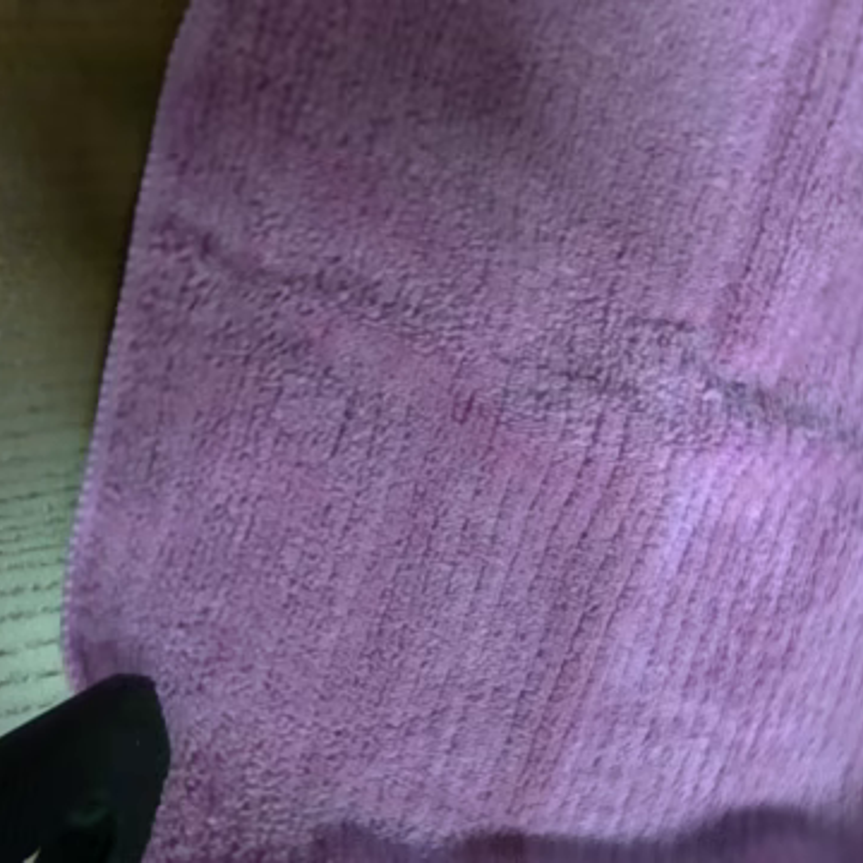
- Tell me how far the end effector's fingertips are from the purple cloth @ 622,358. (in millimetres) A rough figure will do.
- ~117 millimeters
